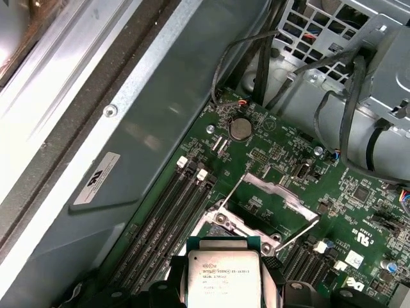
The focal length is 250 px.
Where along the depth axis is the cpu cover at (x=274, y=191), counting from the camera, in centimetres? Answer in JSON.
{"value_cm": 22.8}
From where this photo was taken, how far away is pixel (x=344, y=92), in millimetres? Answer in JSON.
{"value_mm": 246}
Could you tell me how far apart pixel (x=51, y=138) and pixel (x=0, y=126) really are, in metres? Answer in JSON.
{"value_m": 0.245}
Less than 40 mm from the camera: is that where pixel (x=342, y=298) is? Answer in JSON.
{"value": false}
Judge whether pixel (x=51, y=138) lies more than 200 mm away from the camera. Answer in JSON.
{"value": false}
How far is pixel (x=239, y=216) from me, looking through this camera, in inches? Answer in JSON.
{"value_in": 9.0}
